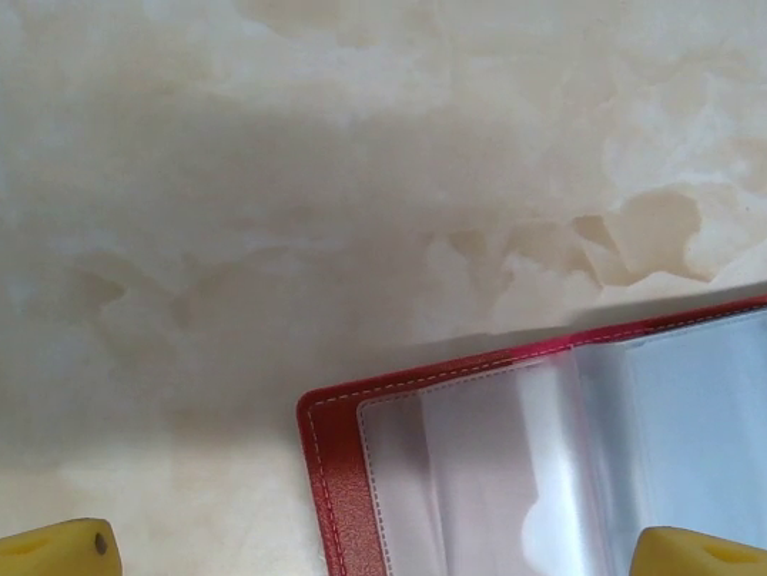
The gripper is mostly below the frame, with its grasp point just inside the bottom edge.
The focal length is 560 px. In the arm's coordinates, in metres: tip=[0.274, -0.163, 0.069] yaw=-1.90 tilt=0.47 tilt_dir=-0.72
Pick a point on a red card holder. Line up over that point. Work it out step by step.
Red card holder: pixel (362, 566)
Where the gripper would land: (335, 471)
Offset right in the picture ~ 0.008 m
Offset up in the picture ~ -0.026 m
Picture right, in the arm's axes = (cos(yaw), sin(yaw)) = (cos(-1.90), sin(-1.90)) = (-0.323, -0.946)
Picture up, in the arm's axes = (-sin(yaw), cos(yaw)) = (0.946, -0.323)
Move = offset right * picture right + offset up * picture up = 0.008 * (-0.323, -0.946) + (-0.026) * (0.946, -0.323) = (-0.027, 0.001) m
New position = tip + move = (0.274, -0.163) + (-0.027, 0.001) = (0.247, -0.162) m
Distance to move = sqrt((-0.027)**2 + 0.001**2) = 0.027 m
Lined up before the move (within 0.02 m)? 0.027 >= 0.02, so no
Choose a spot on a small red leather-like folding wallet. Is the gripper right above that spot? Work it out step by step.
Small red leather-like folding wallet: pixel (489, 485)
Where the gripper would land: (335, 471)
Offset right in the picture ~ 0.043 m
Offset up in the picture ~ -0.005 m
Picture right, in the arm's axes = (cos(yaw), sin(yaw)) = (cos(-1.90), sin(-1.90)) = (-0.323, -0.946)
Picture up, in the arm's axes = (-sin(yaw), cos(yaw)) = (0.946, -0.323)
Move = offset right * picture right + offset up * picture up = 0.043 * (-0.323, -0.946) + (-0.005) * (0.946, -0.323) = (-0.019, -0.039) m
New position = tip + move = (0.274, -0.163) + (-0.019, -0.039) = (0.255, -0.202) m
Distance to move = sqrt((-0.019)**2 + (-0.039)**2) = 0.043 m
Lined up (within 0.02 m)? 0.043 >= 0.02, so no
